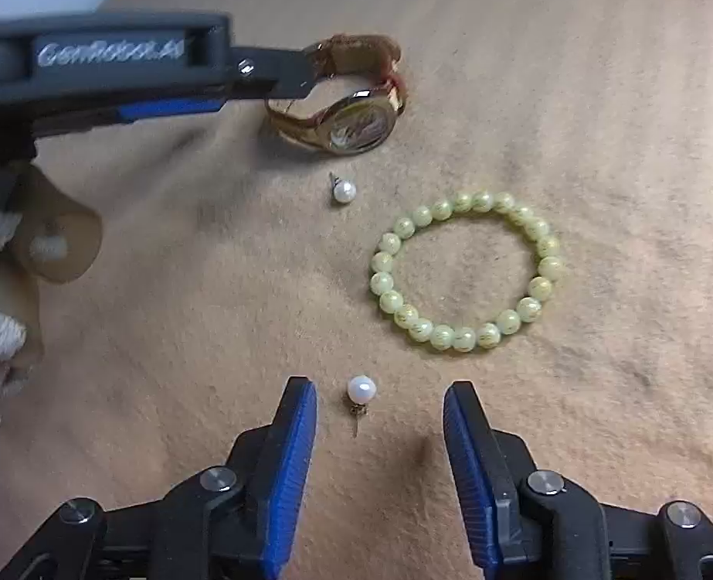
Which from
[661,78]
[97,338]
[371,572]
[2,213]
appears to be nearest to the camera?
[2,213]

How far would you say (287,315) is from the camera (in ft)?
0.57

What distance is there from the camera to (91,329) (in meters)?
0.21

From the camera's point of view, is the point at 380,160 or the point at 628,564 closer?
the point at 628,564

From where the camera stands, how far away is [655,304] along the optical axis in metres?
0.13

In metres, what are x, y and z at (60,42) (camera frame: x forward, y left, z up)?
(0.076, 0.063, 0.051)

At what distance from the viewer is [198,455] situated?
16.5 cm

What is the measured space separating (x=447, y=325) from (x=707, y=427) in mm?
91

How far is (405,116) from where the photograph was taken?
190mm

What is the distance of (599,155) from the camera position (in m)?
0.15

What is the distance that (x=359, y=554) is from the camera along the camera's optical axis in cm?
13.4

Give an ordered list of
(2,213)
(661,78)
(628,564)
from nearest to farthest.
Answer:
(628,564)
(2,213)
(661,78)

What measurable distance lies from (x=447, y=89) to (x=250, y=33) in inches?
5.56

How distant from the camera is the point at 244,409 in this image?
0.543 ft

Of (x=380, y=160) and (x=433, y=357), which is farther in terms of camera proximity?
(x=380, y=160)

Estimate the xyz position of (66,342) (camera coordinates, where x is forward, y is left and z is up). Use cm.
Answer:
(21.4, 15.1, -2.9)

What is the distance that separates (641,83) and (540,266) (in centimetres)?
9.7

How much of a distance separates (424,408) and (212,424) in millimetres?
80

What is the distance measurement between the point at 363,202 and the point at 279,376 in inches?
2.85

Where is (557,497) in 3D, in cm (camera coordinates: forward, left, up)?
(7.2, -3.5, -3.7)

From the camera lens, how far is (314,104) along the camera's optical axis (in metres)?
0.21

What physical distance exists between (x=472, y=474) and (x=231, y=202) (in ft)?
0.53

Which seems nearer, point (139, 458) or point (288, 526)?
point (288, 526)
